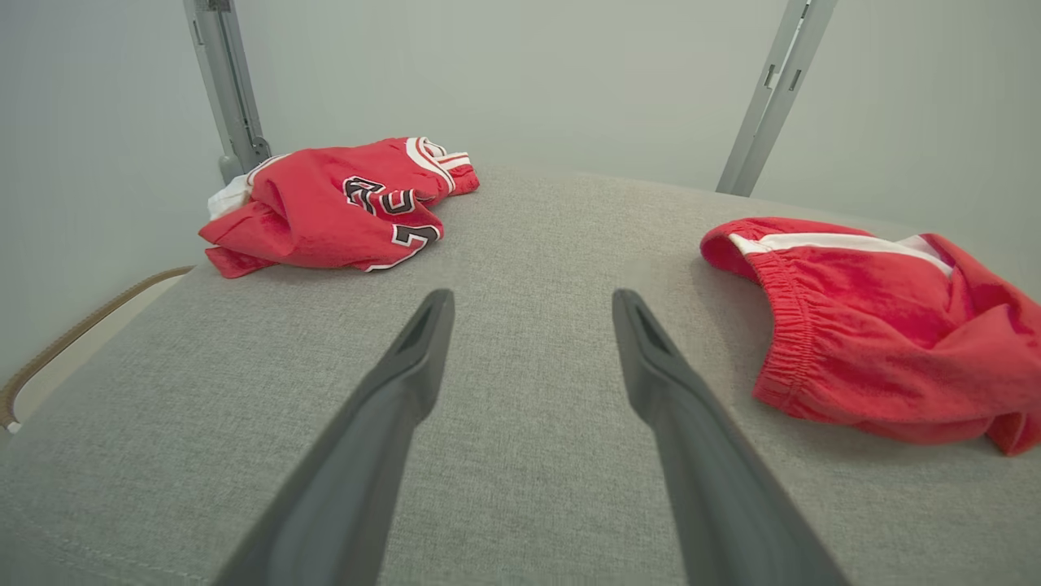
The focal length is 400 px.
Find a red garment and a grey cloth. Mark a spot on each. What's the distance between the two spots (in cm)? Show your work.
Red garment: at (334, 212), depth ≈ 26.9 cm
Grey cloth: at (153, 454), depth ≈ 18.5 cm
Difference in the image plane ≈ 14.1 cm
Depth difference = 26.9 - 18.5 = 8.4 cm
Straight-line distance = √(difference in the image plane² + depth difference²) = √(14.1² + 8.4²) = 16.4 cm
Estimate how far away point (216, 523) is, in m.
0.17
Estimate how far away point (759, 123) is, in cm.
73.1
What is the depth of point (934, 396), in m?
0.17
